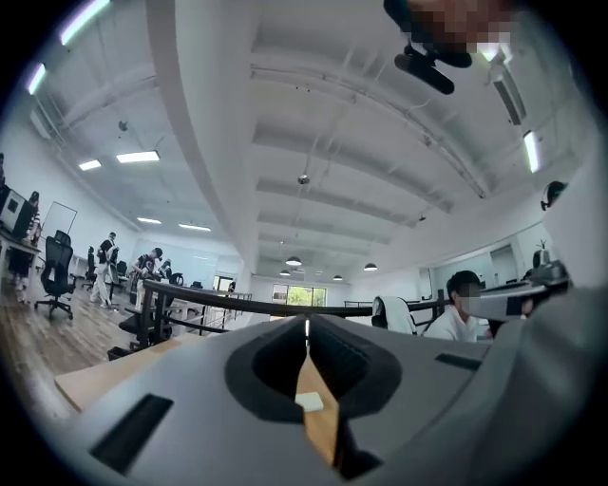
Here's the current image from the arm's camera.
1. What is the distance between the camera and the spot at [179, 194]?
Roughly 334.5 cm from the viewpoint.
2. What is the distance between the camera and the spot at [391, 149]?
Roughly 219.5 cm from the viewpoint.
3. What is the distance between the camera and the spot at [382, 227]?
Roughly 474.3 cm from the viewpoint.
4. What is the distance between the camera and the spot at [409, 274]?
Roughly 458.6 cm from the viewpoint.
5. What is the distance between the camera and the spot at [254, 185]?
Roughly 333.7 cm from the viewpoint.
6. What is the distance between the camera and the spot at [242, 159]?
Roughly 216.9 cm from the viewpoint.
